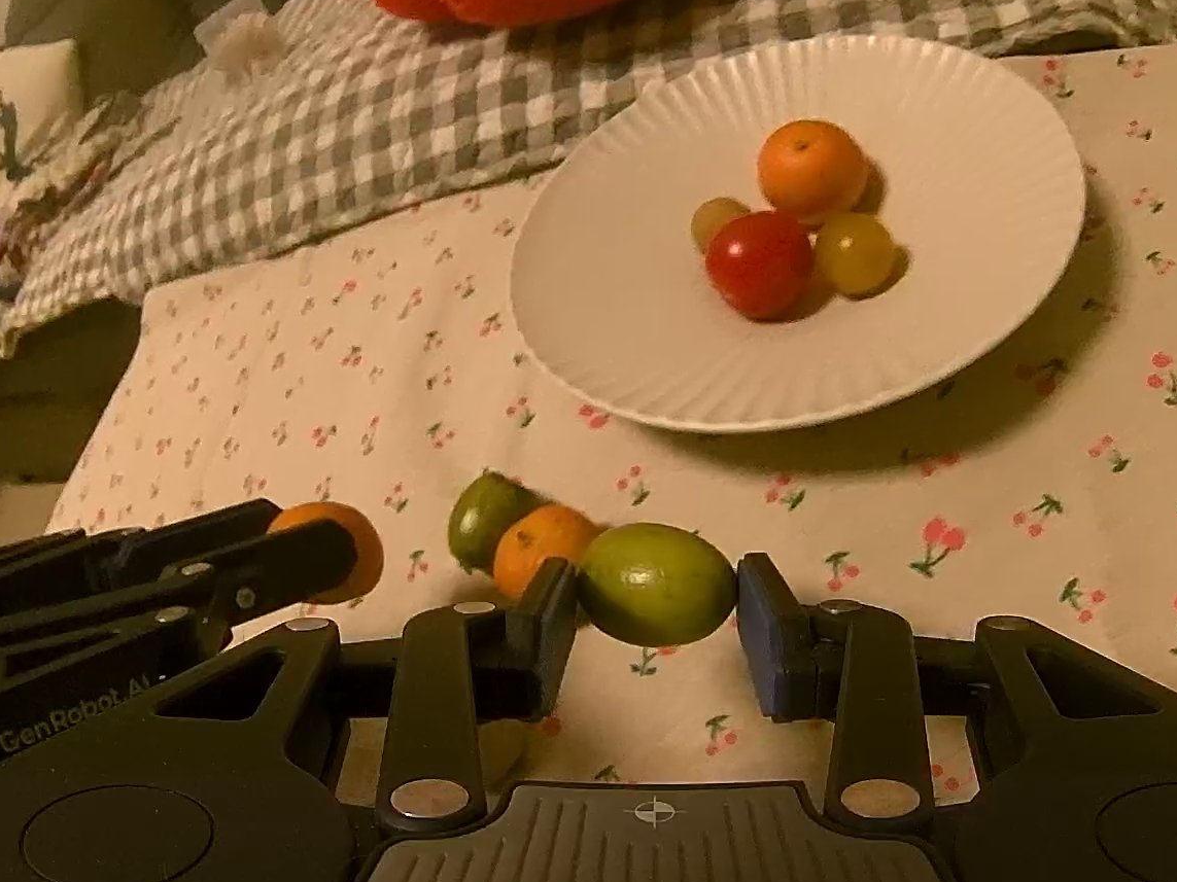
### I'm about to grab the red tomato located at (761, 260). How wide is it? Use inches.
Something like 1.5 in.

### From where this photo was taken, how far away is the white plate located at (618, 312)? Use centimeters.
It's 28.1 cm away.

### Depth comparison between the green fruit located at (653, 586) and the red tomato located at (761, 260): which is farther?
The red tomato lies farther out.

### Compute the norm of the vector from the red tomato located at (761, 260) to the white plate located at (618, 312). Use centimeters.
~5.7 cm

